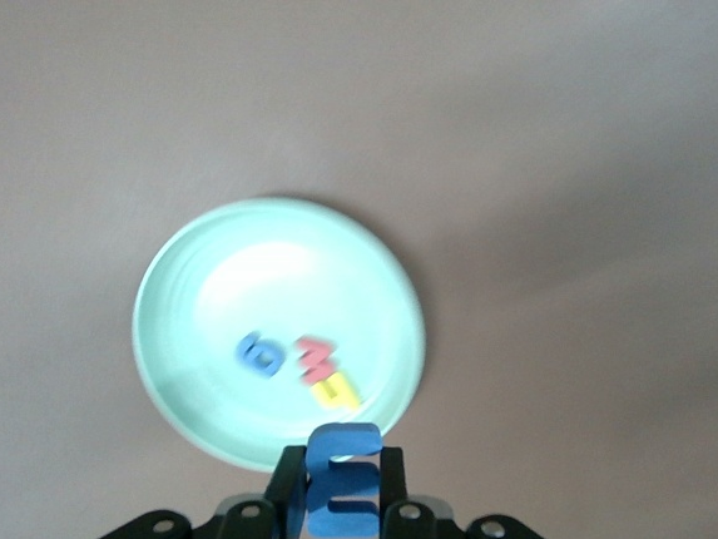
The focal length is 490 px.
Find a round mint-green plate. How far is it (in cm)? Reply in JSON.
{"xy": [263, 275], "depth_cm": 33.7}
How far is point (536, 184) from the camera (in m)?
0.32
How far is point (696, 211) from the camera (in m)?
0.32
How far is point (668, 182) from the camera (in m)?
0.32
